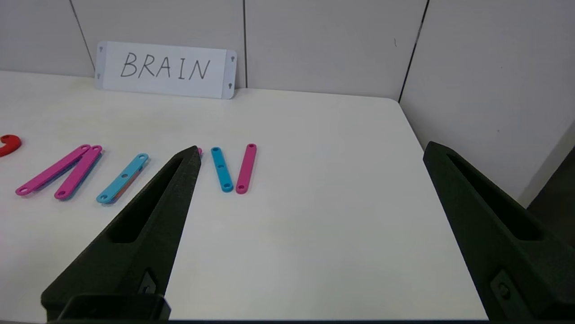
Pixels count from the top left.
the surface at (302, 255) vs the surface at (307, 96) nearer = The surface at (302, 255).
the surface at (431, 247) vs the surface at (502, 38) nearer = The surface at (431, 247).
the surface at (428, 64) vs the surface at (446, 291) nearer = The surface at (446, 291).
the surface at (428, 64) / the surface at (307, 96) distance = 11.0 in.
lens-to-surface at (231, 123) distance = 24.2 in.
